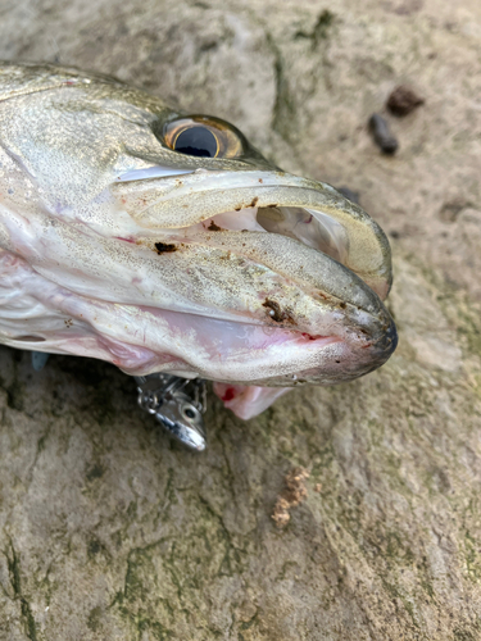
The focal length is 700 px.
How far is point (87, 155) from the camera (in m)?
0.118
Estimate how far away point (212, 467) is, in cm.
14.7
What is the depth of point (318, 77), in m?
0.215
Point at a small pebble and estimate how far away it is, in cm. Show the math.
Location: (382, 135)
Edge pixels: (372, 114), (393, 153)
Apparent size = √((393 - 372)² + (153 - 114)²) = 44 px
Physical size ≈ 1.3 cm
Depth = focal length × physical size / apparent size = 700 × 1.3 / 44 = 20.7 cm
